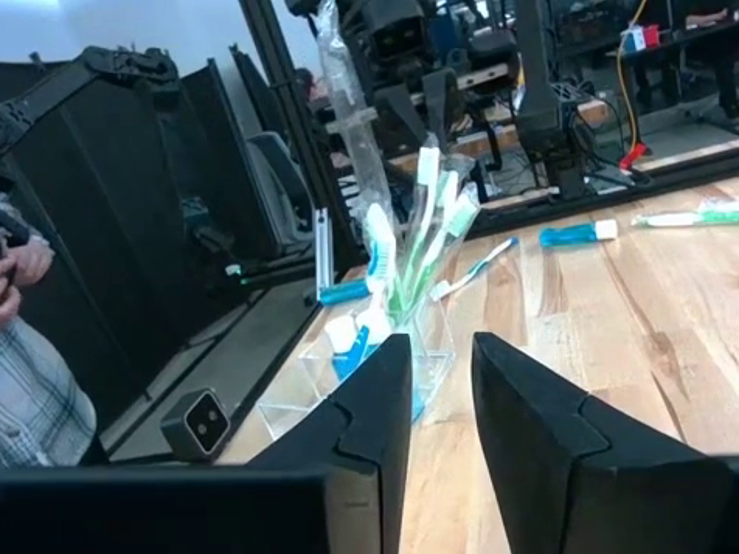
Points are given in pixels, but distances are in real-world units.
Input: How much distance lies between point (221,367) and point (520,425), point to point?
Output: About 287.4 cm
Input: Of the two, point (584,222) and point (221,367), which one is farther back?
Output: Point (221,367)
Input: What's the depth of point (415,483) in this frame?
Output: About 34.3 cm
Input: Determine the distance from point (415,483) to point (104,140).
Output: About 318.1 cm
